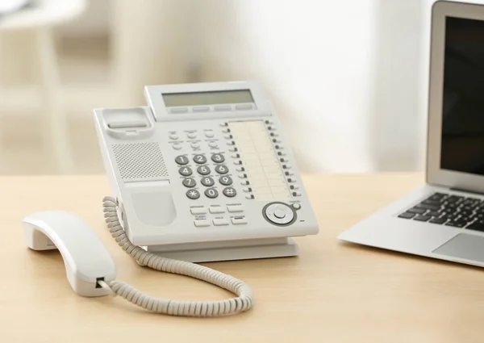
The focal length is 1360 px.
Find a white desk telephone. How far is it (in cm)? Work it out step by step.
Pixel: (185, 194)
Edge pixels: (64, 261), (282, 140)
Size in pixels = √((282 − 64)² + (261 − 140)²) = 249 px
True size ≈ 32.8 cm
Distance from the camera = focal length × true size / size in pixels = 1360 × 32.8 / 249 = 179.1 cm
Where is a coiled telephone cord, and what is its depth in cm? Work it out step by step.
Pixel: (178, 269)
Edge pixels: (104, 216), (241, 311)
Size in pixels = √((241 − 104)² + (311 − 216)²) = 167 px
True size ≈ 20.4 cm
Distance from the camera = focal length × true size / size in pixels = 1360 × 20.4 / 167 = 166.1 cm
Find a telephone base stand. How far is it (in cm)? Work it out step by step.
Pixel: (228, 249)
Edge pixels: (146, 249), (296, 248)
Size in pixels = √((296 − 146)² + (249 − 248)²) = 150 px
True size ≈ 19.6 cm
Distance from the camera = focal length × true size / size in pixels = 1360 × 19.6 / 150 = 177.7 cm
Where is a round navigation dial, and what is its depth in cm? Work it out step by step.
Pixel: (279, 214)
Edge pixels: (262, 210), (295, 218)
Size in pixels = √((295 − 262)² + (218 − 210)²) = 34 px
True size ≈ 4.5 cm
Distance from the camera = focal length × true size / size in pixels = 1360 × 4.5 / 34 = 180.0 cm
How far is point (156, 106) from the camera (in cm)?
187.8
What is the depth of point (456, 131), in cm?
200.5
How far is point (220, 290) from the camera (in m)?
1.694
